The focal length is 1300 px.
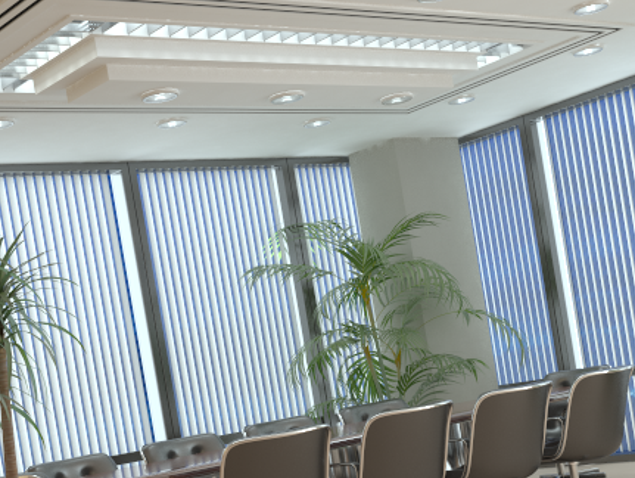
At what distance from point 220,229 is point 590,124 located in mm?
3198

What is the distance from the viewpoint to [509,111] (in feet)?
36.5

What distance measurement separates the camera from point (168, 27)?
23.8ft

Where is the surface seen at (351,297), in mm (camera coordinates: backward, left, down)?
(-11773, -305, 529)

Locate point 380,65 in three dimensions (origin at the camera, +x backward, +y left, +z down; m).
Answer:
(-8.33, -0.39, -1.06)

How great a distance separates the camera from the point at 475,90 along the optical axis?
10.1 meters

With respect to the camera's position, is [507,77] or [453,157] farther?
[453,157]

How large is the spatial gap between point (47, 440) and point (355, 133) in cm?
356

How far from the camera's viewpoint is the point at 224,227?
11027mm

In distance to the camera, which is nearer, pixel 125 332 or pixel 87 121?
pixel 87 121

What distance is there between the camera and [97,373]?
32.7 feet

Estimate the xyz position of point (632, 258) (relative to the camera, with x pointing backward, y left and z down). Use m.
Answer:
(-10.69, -2.57, 0.17)

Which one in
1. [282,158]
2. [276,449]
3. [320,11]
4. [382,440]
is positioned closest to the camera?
[276,449]

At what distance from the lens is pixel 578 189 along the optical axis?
1118cm

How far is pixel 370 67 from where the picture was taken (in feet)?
27.2

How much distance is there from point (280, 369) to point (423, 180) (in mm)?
2080

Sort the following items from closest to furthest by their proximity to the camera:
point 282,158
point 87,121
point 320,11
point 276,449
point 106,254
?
point 276,449 < point 320,11 < point 87,121 < point 106,254 < point 282,158

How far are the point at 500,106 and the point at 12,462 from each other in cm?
705

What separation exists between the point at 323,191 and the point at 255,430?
3.41 m

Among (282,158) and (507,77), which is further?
(282,158)

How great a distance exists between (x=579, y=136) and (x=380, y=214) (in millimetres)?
1817

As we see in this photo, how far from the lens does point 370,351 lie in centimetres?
1090

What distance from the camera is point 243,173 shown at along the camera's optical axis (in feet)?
37.2
